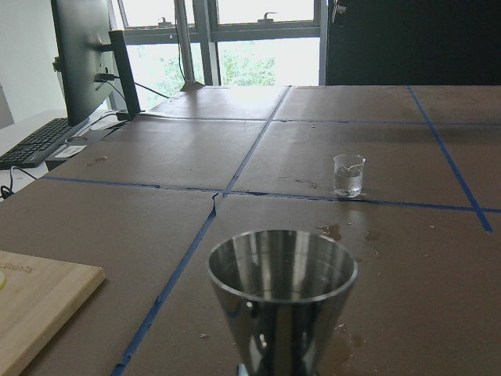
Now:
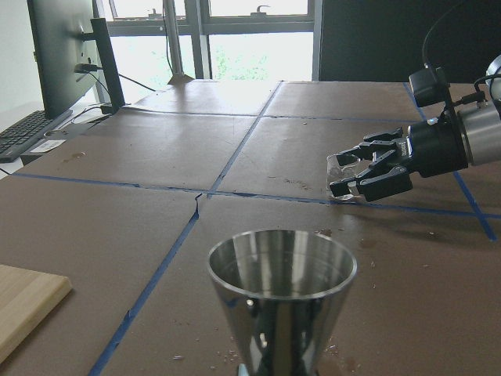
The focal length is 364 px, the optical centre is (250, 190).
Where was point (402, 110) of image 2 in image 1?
[407, 113]
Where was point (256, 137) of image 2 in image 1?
[266, 140]
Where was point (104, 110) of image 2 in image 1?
[119, 116]
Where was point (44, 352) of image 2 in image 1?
[85, 332]
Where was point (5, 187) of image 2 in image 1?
[36, 190]
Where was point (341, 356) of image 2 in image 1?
[349, 333]
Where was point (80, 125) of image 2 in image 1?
[98, 131]
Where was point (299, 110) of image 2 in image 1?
[307, 113]
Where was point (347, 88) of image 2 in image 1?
[353, 92]
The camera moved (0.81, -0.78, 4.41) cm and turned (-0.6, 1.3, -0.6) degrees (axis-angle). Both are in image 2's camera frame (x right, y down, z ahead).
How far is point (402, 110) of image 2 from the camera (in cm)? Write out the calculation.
Same point in image 1: (407, 113)
Lens distortion: small
Corrected for the turn = (407, 113) rotated by (0.6, -1.3, 0.6) degrees = (398, 111)
Disparity in x = 398 − 402 = -4 px, too small to triangulate
Estimated depth ≈ 93.7 cm
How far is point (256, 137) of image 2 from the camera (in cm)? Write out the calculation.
Same point in image 1: (266, 140)
Lens distortion: small
Corrected for the turn = (266, 140) rotated by (0.6, -1.3, 0.6) degrees = (258, 136)
Disparity in x = 258 − 256 = 2 px, too small to triangulate
Estimated depth ≈ 80.9 cm
